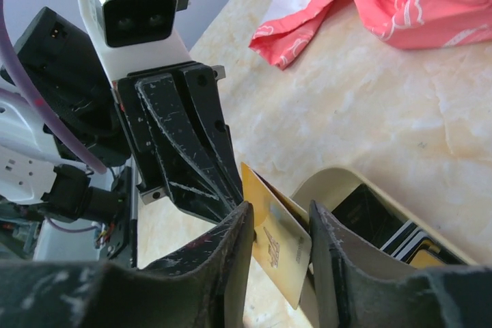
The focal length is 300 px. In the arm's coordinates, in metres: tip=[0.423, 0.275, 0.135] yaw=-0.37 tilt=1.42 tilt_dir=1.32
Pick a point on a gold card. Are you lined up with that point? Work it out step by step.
Gold card: pixel (283, 242)
Going straight down, the gripper lands at: (282, 207)
Gap right in the image ≈ -0.012 m
Gap up in the image ≈ -0.012 m
Image right, in the arm's axes = (cos(yaw), sin(yaw)) = (cos(-0.37), sin(-0.37)) = (0.932, -0.362)
Image up, in the arm's axes = (-sin(yaw), cos(yaw)) = (0.362, 0.932)
Move = gap right * image right + gap up * image up = -0.012 * (0.932, -0.362) + (-0.012) * (0.362, 0.932) = (-0.016, -0.007) m
Goal = tip + move = (0.423, 0.275) + (-0.016, -0.007) = (0.407, 0.268) m
Distance to move = sqrt((-0.016)^2 + (-0.007)^2) = 0.017 m
Lined up (within 0.02 m)? 0.017 < 0.02, so yes
